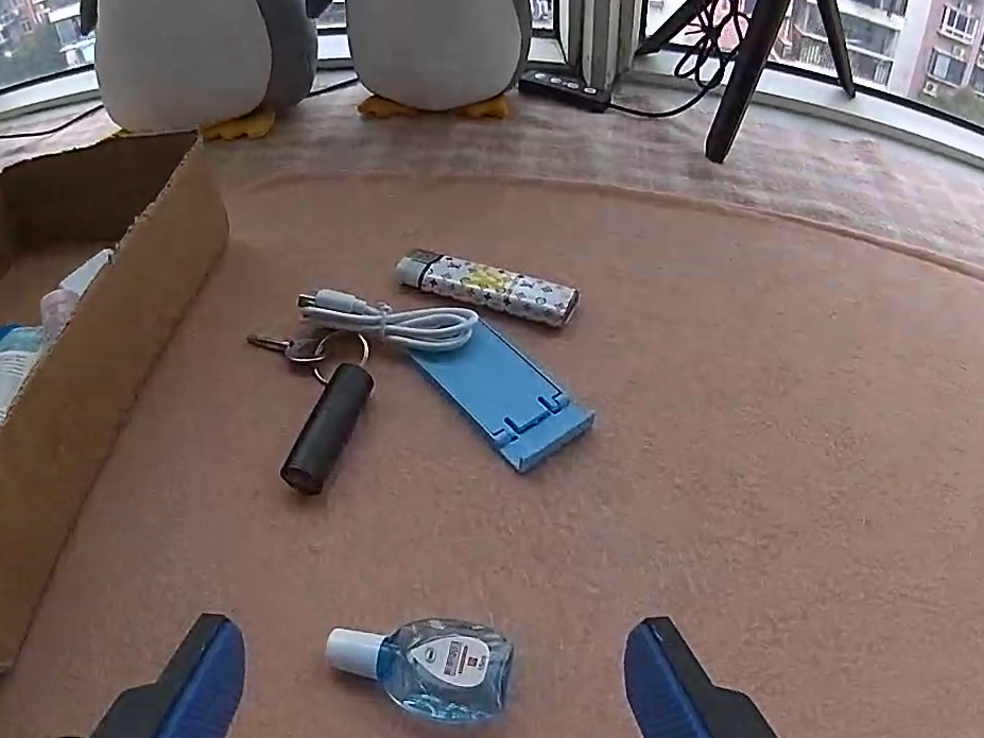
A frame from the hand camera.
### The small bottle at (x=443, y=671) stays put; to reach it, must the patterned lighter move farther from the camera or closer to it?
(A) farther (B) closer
(B)

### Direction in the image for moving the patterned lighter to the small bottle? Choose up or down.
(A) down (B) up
(A)

